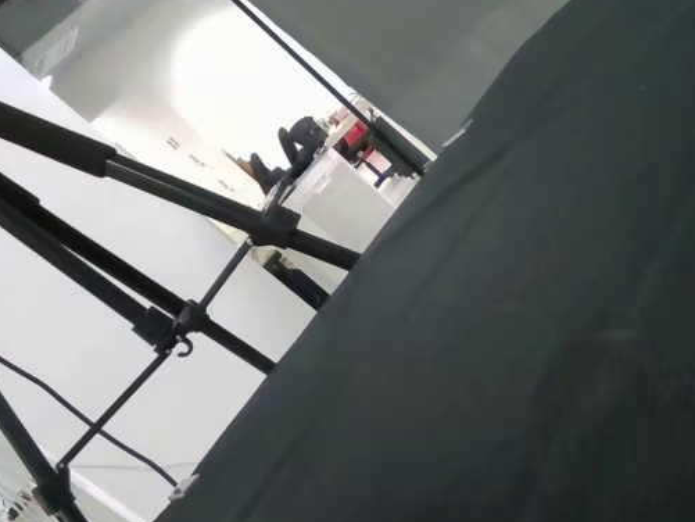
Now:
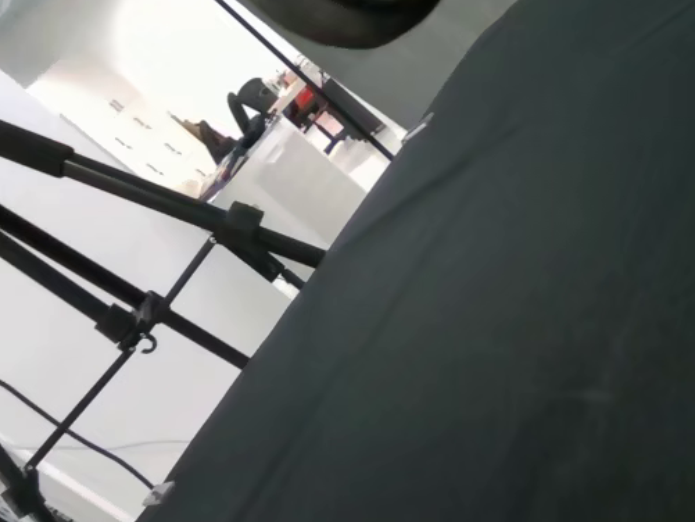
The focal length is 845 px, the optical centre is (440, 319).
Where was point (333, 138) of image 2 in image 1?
[381, 175]
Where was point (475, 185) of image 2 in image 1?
[507, 171]
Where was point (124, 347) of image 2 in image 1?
[160, 350]
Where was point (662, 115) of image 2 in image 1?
out of view
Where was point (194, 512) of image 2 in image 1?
[215, 499]
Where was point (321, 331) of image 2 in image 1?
[349, 322]
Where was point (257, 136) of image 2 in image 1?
[305, 166]
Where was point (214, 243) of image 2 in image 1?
[251, 245]
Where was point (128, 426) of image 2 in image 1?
[169, 448]
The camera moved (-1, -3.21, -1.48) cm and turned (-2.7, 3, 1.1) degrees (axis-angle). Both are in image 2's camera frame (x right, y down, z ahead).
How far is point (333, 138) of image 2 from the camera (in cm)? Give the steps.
In image 1: (381, 175)
Lens distortion: small
Corrected for the turn = (381, 175) rotated by (2.7, -3, -1.1) degrees = (332, 134)
Parallax in y = 134 - 138 = -4 px, too small to triangulate
Estimated depth ≈ 819.4 cm
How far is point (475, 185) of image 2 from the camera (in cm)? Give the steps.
In image 1: (507, 171)
Lens distortion: small
Corrected for the turn = (507, 171) rotated by (2.7, -3, -1.1) degrees = (460, 129)
Parallax in y = 129 - 185 = -56 px
Pixels from centre = 129 - 319 = -190 px
Depth = (focal length * move down - pixels from centre * move ahead) / parallax = (845 * (-3.21) - (-190) * (-1.48)) / (-56) = (-2712.45 - 281.2) / (-56) = -2993.65 / (-56) = 53.5 cm
